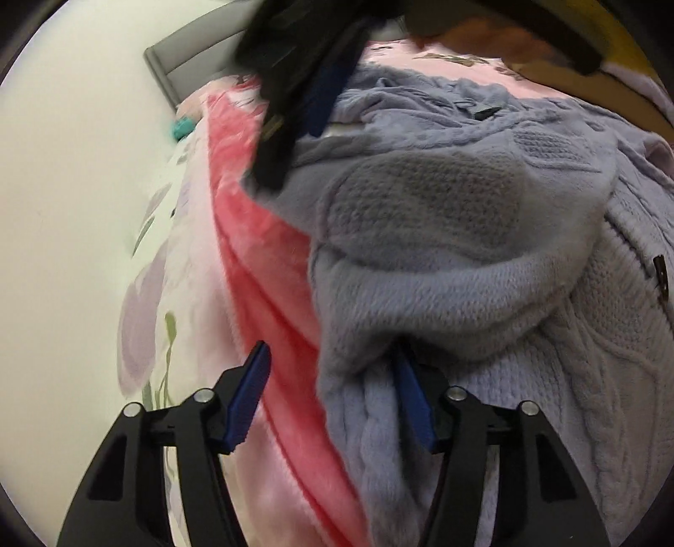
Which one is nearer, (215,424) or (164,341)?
(215,424)

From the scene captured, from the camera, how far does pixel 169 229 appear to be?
413mm

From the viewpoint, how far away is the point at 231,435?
6.4cm

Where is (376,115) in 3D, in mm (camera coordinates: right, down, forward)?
(49, -185, 242)

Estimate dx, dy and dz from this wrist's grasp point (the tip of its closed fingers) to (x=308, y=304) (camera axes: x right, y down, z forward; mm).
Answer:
(-16, -21, 40)

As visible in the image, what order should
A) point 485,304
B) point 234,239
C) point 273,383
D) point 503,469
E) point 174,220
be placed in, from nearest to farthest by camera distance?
point 503,469, point 485,304, point 273,383, point 234,239, point 174,220

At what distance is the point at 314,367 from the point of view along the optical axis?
148 mm

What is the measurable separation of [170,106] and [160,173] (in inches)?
30.91

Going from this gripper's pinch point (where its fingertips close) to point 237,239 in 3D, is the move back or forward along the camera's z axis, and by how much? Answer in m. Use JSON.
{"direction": "forward", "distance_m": 0.104}

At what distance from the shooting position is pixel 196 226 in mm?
284

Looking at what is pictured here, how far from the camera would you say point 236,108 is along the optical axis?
2.179 ft

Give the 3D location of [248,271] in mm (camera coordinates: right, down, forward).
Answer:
(-70, -9, 208)

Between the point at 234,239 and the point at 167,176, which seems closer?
the point at 234,239

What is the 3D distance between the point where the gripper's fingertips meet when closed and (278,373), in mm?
42

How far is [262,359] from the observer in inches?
4.24

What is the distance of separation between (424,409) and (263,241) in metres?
0.190

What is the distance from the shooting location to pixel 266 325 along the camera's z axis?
0.568ft

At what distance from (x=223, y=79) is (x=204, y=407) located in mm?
1501

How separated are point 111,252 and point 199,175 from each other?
25.4 centimetres

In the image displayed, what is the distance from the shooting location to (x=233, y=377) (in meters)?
0.089

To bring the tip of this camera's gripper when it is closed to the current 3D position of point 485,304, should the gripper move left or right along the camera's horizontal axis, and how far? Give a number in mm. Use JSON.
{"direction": "right", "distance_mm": 59}

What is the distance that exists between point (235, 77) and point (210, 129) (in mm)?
837

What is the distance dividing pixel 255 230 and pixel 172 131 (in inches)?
48.61

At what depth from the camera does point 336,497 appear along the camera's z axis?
96 millimetres

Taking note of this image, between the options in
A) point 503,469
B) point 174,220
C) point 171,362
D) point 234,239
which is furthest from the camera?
point 174,220

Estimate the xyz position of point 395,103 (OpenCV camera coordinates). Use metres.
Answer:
(0.072, -0.206, 0.241)

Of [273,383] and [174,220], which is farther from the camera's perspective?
[174,220]
